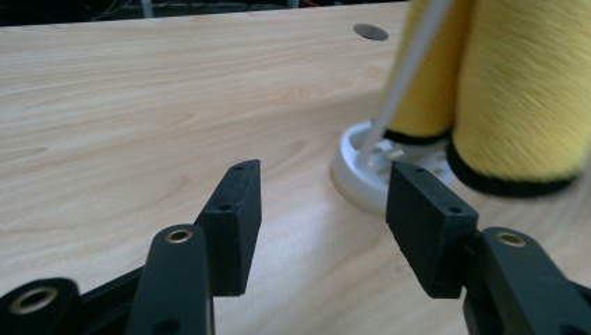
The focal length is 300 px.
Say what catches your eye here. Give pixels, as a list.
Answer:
- hanging yellow cloth (517,84)

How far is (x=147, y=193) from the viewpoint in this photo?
187mm

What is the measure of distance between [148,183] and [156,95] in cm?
9.3

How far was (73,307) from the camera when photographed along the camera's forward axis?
0.054 metres

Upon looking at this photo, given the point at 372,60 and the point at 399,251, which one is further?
the point at 372,60

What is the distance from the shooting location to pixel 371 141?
0.578ft

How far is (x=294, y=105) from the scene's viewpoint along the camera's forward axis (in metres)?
0.271

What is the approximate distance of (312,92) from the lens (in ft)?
0.947

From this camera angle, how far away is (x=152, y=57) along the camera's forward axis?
285mm

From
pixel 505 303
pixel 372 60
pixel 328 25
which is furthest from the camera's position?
pixel 328 25

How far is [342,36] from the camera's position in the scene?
38.3cm

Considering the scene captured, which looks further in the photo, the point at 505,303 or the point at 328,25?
the point at 328,25

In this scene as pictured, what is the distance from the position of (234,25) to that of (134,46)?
11.8 centimetres

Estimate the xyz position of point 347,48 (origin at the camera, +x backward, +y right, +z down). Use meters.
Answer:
(-0.363, 0.065, -0.143)

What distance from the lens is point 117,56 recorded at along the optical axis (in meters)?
0.276

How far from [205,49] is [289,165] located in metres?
0.172

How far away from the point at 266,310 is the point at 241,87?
0.194 meters

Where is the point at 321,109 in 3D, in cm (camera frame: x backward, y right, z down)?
(-27.3, 2.4, -5.2)
